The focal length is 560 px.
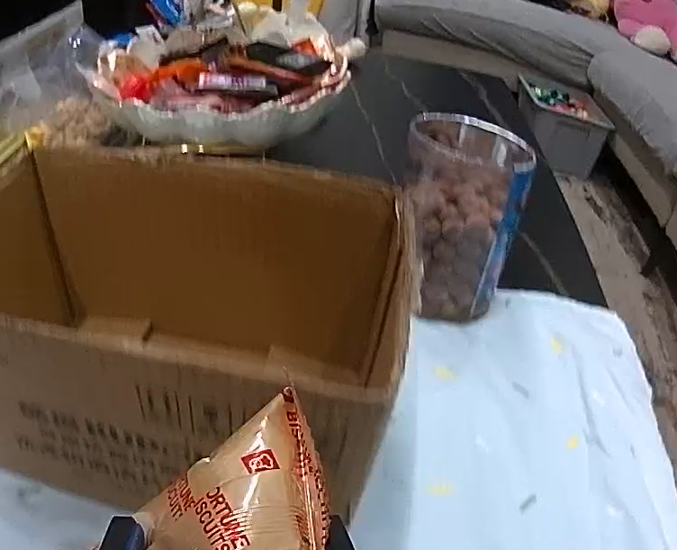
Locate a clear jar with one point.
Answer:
[465,213]

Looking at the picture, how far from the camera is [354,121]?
2.463 ft

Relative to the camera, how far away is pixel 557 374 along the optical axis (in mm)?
416

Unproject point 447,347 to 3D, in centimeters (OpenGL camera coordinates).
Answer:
(8.6, -5.3, -42.4)

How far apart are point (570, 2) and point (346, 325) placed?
7.252ft

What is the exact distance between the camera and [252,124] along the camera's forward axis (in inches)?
19.42

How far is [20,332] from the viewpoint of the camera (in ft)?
0.62

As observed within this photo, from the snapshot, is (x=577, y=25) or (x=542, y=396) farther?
(x=577, y=25)

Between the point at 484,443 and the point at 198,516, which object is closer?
the point at 198,516

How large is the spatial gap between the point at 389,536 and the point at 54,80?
0.58m

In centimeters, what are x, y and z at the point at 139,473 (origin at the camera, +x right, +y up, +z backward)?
(-9.5, -9.5, -24.3)

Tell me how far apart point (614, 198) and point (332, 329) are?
157.8 cm

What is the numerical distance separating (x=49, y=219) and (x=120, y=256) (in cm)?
5.7

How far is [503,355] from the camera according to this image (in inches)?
16.75

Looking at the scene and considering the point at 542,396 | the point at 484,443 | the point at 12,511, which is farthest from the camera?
the point at 542,396

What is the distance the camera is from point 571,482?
0.34 m

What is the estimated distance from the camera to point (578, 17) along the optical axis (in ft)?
6.19

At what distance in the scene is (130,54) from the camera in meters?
0.56
